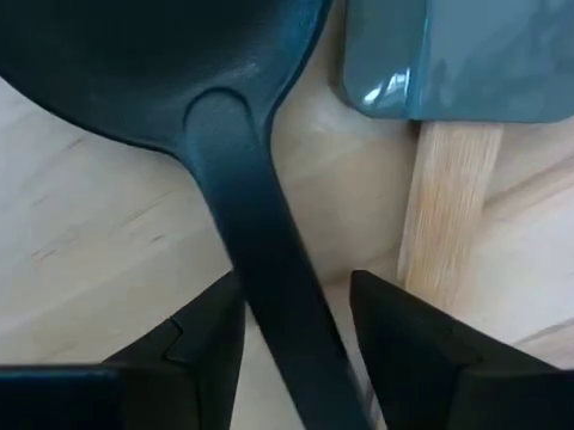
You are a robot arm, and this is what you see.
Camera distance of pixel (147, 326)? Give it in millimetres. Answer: 110 mm
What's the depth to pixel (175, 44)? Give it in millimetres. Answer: 70 mm
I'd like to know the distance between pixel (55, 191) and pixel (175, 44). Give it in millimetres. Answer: 49 mm
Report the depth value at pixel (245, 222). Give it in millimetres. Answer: 82 mm
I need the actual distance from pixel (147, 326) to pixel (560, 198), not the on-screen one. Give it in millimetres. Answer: 121 mm
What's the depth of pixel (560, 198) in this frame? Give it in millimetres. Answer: 109 mm
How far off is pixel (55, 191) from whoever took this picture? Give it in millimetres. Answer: 91 mm
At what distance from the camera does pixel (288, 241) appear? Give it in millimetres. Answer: 85 mm
